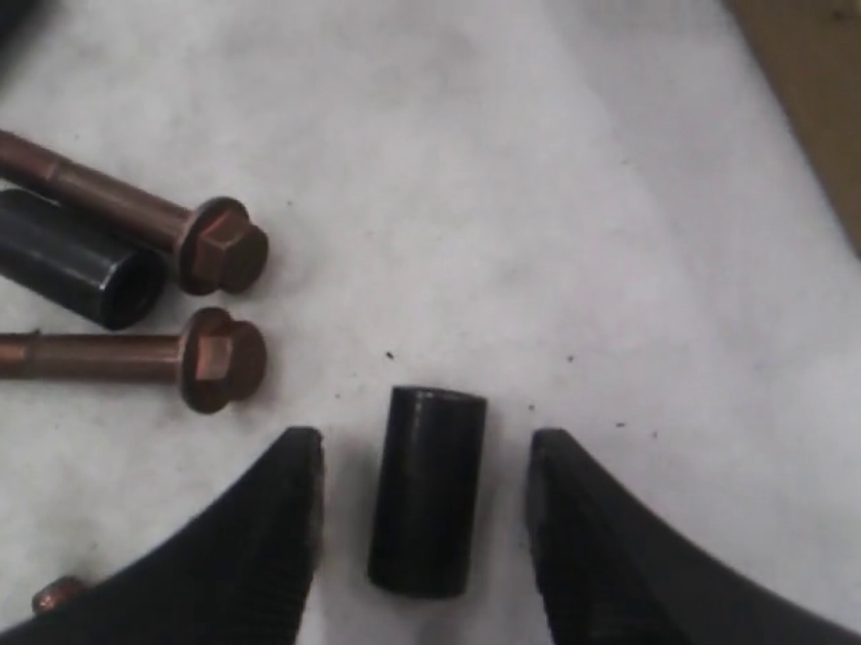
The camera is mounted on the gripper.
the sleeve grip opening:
18 mm
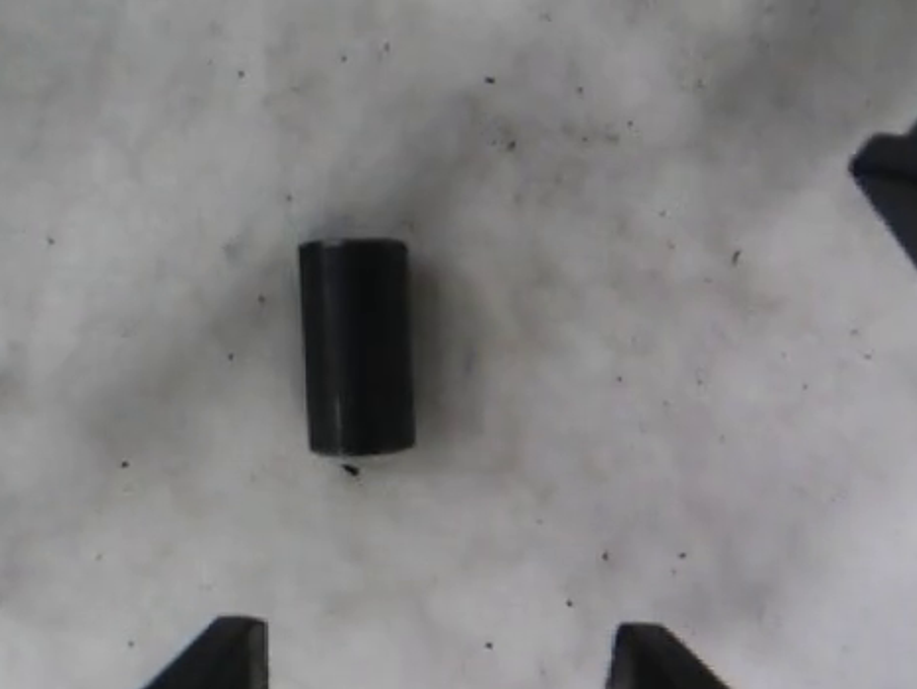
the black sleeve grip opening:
16 mm
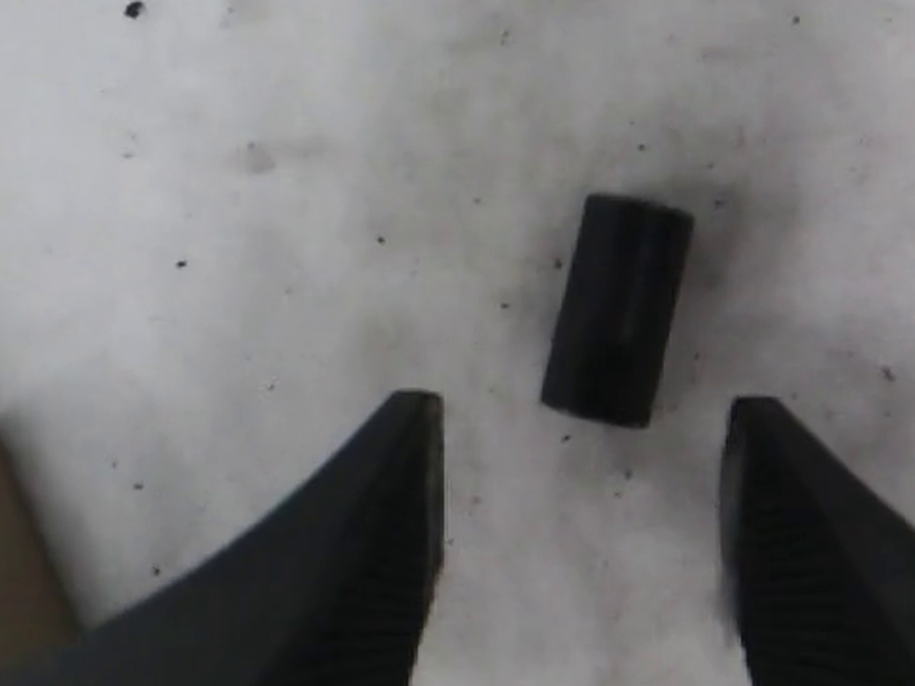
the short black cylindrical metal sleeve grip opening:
17 mm
